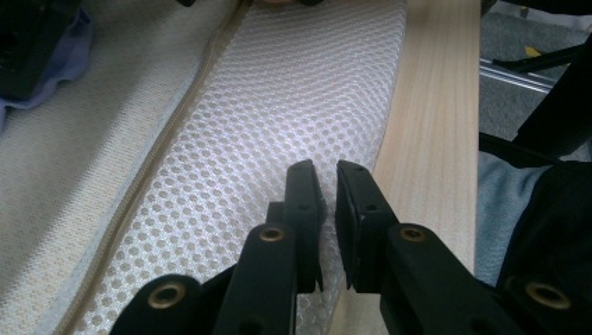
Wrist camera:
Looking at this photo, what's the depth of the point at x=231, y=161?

101 mm

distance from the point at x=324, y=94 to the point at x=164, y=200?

71 mm

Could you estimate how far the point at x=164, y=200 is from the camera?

92 mm

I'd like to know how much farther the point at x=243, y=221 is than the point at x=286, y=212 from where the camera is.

21 mm

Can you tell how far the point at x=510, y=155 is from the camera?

304 mm

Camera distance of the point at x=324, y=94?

120 mm

